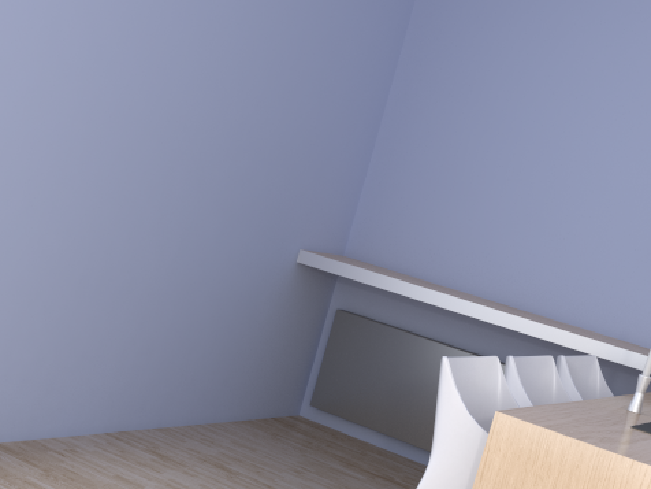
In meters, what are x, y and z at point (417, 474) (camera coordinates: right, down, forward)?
(0.42, 1.05, 5.57)

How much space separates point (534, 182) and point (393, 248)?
0.75m

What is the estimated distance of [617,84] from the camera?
5.56 meters

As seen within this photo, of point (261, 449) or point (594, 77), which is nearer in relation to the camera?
point (261, 449)

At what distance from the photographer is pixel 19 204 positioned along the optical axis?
155 inches

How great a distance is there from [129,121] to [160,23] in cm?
36

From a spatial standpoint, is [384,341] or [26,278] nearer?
[26,278]

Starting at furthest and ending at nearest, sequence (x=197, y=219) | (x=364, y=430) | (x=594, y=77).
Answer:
(x=364, y=430) > (x=594, y=77) > (x=197, y=219)

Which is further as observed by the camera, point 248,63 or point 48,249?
point 248,63

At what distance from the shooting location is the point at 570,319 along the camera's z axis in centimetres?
557

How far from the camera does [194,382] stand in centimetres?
519

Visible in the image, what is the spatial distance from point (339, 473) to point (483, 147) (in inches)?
67.1

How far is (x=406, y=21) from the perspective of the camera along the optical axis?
19.7 feet

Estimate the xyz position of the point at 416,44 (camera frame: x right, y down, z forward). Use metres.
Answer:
(0.43, -0.96, 6.01)

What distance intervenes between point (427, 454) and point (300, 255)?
1130 mm

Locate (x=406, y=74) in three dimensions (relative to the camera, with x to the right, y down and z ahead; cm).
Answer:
(39, -82, 603)

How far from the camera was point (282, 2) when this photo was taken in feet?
16.4

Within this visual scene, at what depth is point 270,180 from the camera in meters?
5.30

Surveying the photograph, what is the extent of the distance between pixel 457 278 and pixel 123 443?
6.33 ft

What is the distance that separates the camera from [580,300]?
18.2 ft

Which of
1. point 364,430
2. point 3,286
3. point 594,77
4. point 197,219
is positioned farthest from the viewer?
point 364,430

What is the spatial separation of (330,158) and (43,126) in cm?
200

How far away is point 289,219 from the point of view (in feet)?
18.1
